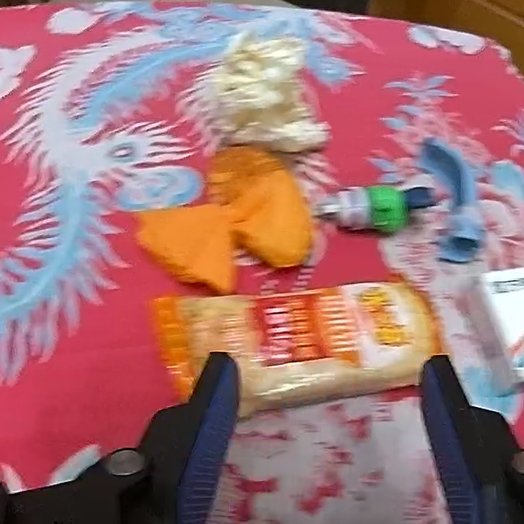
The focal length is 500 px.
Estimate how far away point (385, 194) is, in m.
0.217
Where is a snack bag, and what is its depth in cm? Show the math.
Pixel: (311, 346)
Edge pixels: (164, 359), (438, 340)
Size in pixels = √((438 − 164)² + (359 − 340)²) = 275 px
Actual size ≈ 9.7 cm
Depth = focal length × actual size ÷ size in pixels = 500 × 9.7 ÷ 275 = 17.6 cm
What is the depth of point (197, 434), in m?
0.086
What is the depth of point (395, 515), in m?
0.152
